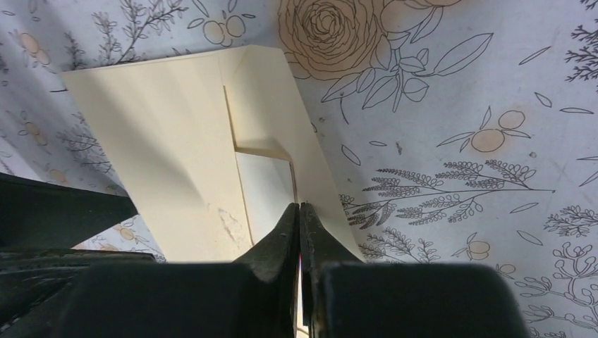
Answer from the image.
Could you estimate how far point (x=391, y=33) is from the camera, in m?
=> 0.109 meters.
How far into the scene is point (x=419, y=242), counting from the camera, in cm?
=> 15.9 centimeters.
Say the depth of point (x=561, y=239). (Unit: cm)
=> 13.7 centimeters.
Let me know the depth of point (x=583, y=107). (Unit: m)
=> 0.106 meters.
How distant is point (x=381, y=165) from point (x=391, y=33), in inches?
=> 2.2 inches.
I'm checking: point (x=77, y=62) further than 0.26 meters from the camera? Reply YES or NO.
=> NO.
